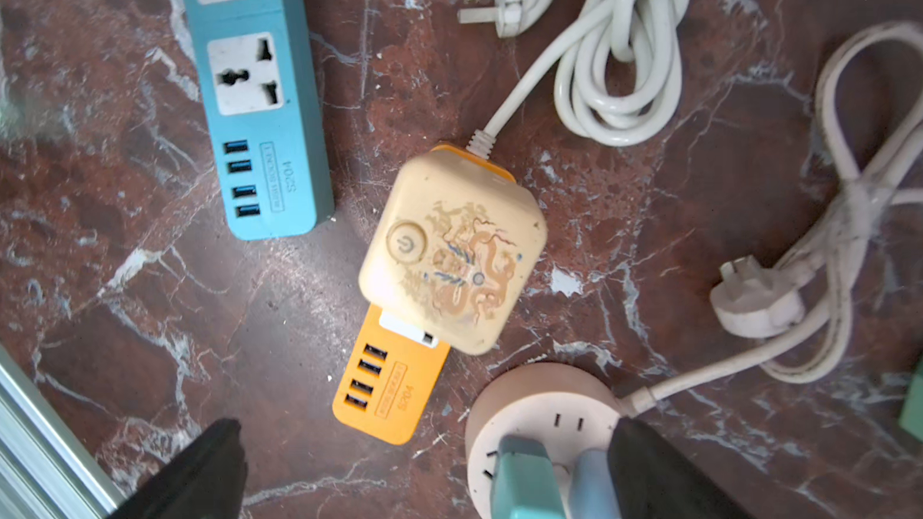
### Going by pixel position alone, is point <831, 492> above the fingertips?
No.

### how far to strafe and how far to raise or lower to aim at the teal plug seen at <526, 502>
Right: 4.5cm; down: 10.6cm.

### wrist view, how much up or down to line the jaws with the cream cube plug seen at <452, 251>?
Up: 1.2cm.

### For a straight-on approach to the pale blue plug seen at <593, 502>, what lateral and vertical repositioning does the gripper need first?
Right: 8.2cm; down: 12.3cm.

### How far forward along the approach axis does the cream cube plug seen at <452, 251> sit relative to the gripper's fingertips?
5.8cm.

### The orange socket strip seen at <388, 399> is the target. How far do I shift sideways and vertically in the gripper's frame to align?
Left: 2.3cm; down: 10.2cm.

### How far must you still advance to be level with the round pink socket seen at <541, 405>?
9.0cm.

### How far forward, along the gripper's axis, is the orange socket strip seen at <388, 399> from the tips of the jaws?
9.4cm.

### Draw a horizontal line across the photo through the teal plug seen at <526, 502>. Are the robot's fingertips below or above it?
Above.

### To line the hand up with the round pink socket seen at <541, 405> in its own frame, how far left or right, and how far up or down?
Right: 6.2cm; down: 10.1cm.

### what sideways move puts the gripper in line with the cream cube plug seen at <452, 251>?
Right: 0.8cm.

